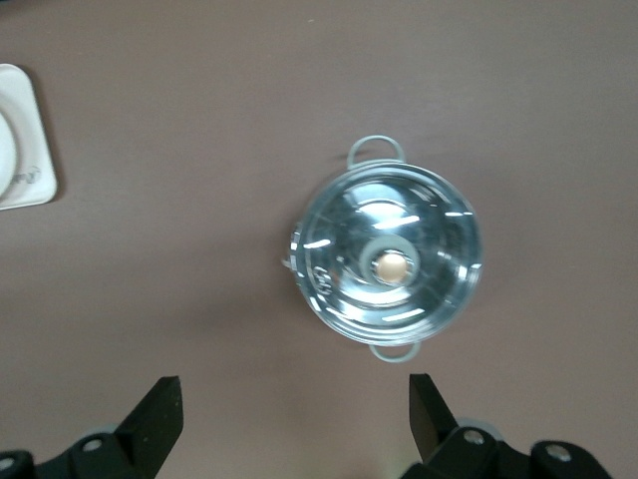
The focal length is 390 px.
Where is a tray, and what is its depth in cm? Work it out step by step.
Location: (32, 150)
Edges: (28, 78), (28, 206)
Apparent size = 206 − 78 = 128 px
Real size ≈ 20.4 cm
Depth = focal length × real size / apparent size = 390 × 20.4 / 128 = 62.2 cm
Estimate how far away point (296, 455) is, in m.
0.695
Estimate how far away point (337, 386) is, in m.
0.670
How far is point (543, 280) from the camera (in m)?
0.621
